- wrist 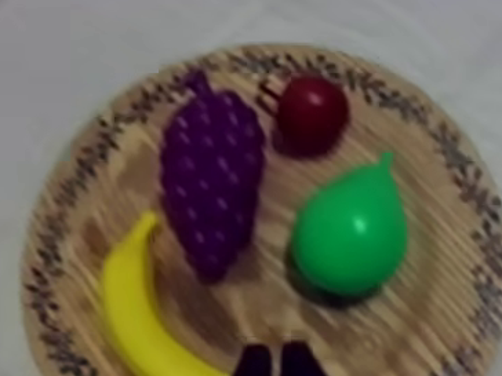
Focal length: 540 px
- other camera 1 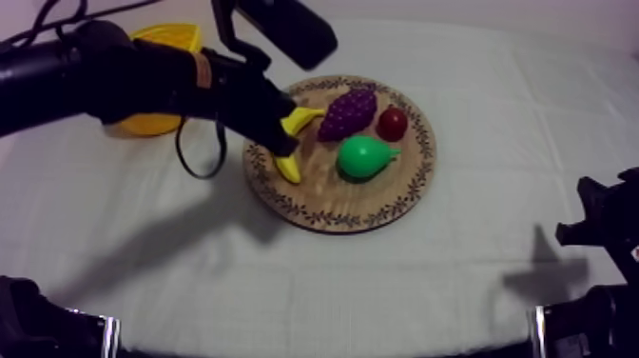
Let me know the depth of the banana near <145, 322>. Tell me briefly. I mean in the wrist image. Maybe 11.9 in.
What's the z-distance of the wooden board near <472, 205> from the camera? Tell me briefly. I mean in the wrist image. 13.6 in.
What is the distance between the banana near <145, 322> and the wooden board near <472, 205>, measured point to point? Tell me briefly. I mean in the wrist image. 8.9 in or so.
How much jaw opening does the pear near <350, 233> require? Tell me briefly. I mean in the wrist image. I'd put it at 2.7 in.
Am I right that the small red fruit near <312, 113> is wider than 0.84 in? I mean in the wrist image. Yes.
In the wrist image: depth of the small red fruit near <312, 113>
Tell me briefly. About 13.2 in from the camera.
